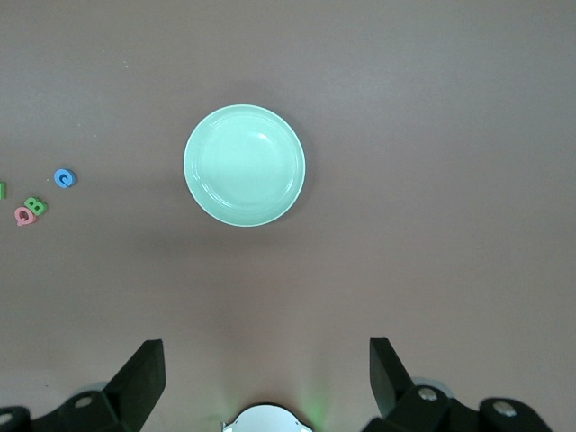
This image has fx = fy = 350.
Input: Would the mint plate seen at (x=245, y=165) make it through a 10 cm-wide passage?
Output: No.
